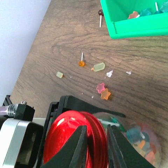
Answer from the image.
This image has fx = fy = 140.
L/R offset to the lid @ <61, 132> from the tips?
The left-right offset of the lid @ <61, 132> with respect to the end effector is 1.2in to the left.

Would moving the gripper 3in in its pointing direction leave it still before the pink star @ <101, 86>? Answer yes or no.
Yes.

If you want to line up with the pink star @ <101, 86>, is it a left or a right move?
With the gripper as reference, the pink star @ <101, 86> sits to the right.

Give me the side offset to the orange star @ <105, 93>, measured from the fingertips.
Seen from the wrist camera, the orange star @ <105, 93> is offset from the fingertips by 0.7in to the right.

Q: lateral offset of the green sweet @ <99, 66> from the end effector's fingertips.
The side-to-side move that centers the gripper on the green sweet @ <99, 66> is 0.2in to the right.

